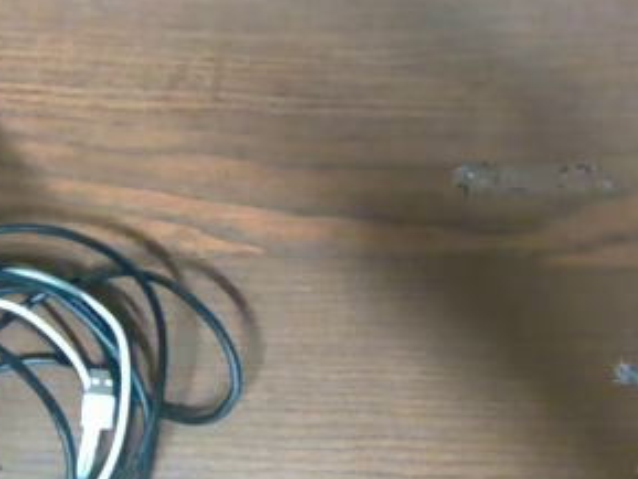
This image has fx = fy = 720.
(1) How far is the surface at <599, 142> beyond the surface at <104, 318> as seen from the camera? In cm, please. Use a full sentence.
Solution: The extra depth of the surface at <599, 142> over the surface at <104, 318> is 5.8 centimeters.
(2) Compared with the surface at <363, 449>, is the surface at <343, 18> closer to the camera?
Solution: no
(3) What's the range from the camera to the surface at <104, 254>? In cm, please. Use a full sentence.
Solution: Along the camera's viewing axis, the surface at <104, 254> is 35.0 centimeters out.
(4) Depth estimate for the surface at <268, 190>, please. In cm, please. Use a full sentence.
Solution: The surface at <268, 190> appears at a camera distance of 36.7 centimeters.
